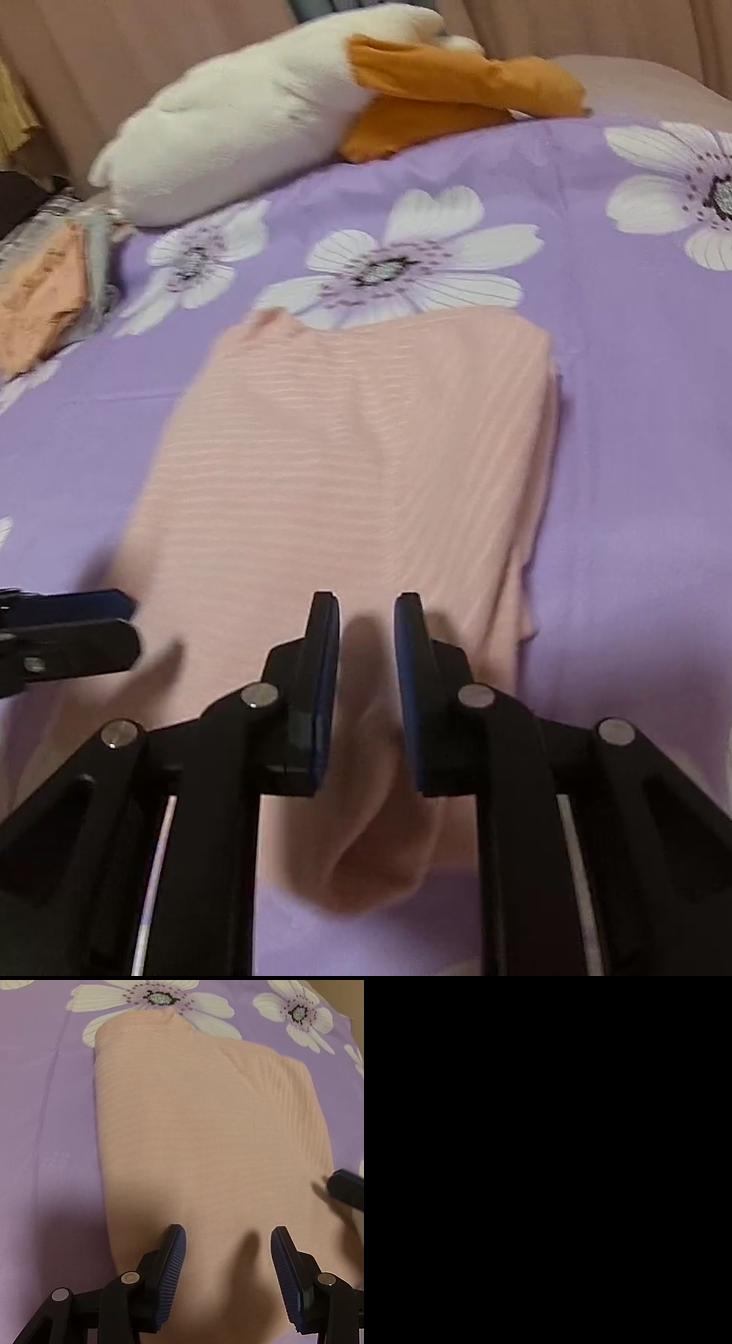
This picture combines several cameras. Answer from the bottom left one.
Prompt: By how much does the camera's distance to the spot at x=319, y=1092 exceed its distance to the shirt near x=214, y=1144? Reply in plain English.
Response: by 0.150 meters

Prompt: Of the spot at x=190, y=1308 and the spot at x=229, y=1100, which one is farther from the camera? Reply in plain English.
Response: I think the spot at x=229, y=1100.

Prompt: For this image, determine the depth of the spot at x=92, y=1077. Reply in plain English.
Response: Looks like 0.172 meters.

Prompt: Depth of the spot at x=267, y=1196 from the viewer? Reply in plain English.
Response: About 0.152 meters.

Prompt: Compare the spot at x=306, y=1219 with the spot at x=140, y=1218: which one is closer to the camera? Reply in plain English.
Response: I'd say the spot at x=140, y=1218.

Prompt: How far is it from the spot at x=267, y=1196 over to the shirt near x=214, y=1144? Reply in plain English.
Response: My estimate is 0.048 meters.

